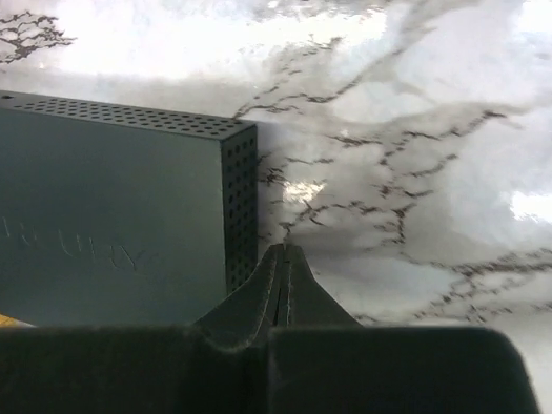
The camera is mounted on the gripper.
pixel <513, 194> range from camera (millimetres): 116
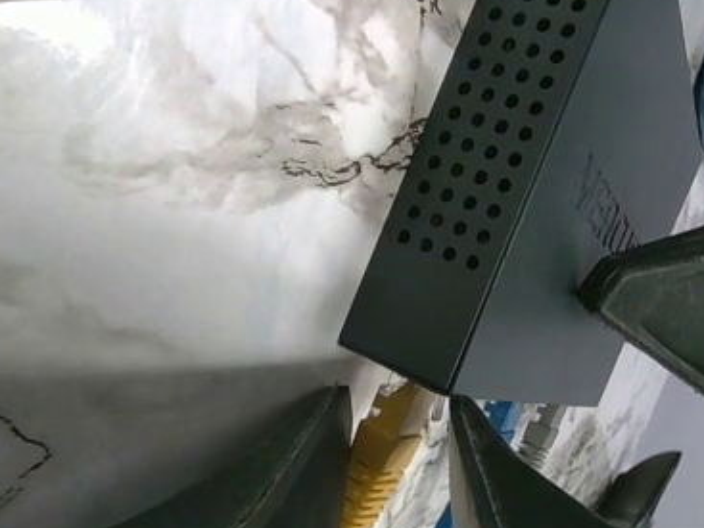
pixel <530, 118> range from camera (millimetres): 137
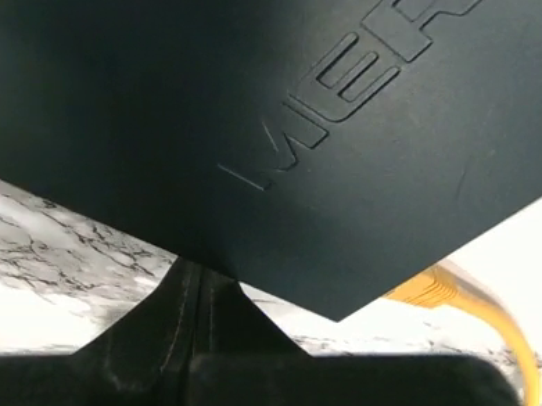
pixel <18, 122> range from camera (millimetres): 92
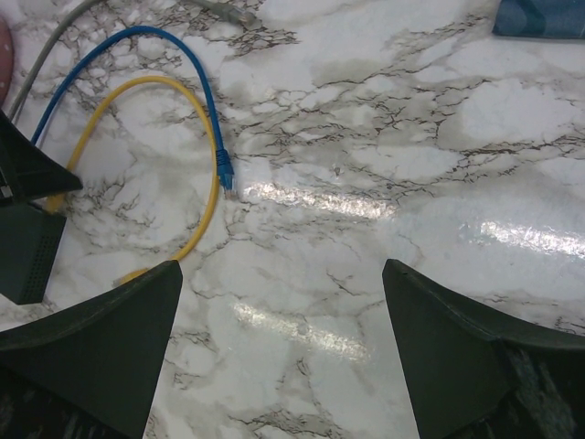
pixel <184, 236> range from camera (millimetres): 325
